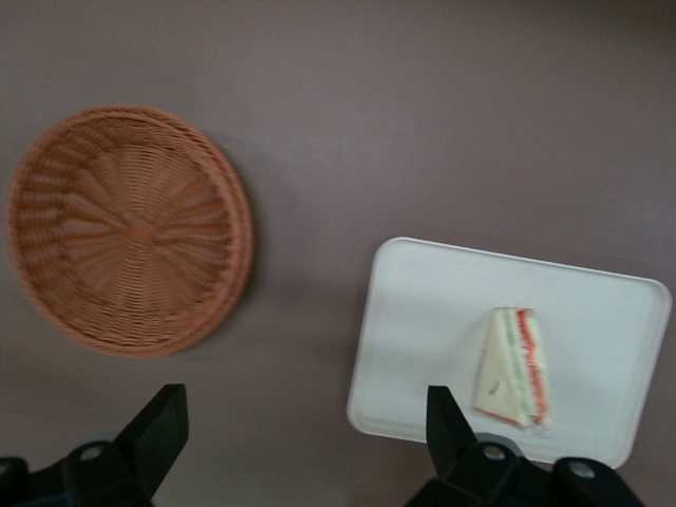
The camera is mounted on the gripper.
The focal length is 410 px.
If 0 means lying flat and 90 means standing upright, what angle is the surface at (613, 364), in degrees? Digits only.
0

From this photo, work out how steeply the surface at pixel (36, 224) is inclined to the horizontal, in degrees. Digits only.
56

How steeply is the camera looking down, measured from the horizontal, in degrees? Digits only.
84

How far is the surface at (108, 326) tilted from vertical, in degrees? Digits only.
38

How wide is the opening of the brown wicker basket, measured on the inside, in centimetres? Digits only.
27.1

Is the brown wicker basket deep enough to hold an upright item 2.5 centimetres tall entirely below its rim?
yes

